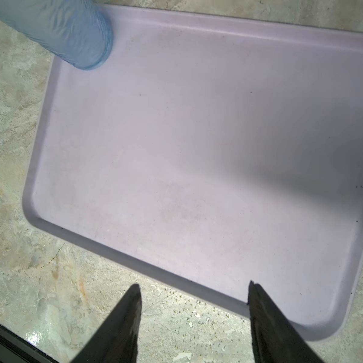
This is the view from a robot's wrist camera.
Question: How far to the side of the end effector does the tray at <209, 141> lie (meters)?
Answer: Right by 0.021 m

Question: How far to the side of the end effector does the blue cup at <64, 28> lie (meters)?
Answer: Left by 0.117 m

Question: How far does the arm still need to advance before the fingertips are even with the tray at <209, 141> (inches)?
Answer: 6.0 in

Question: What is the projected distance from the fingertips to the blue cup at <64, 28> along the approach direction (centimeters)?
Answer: 17.0 cm

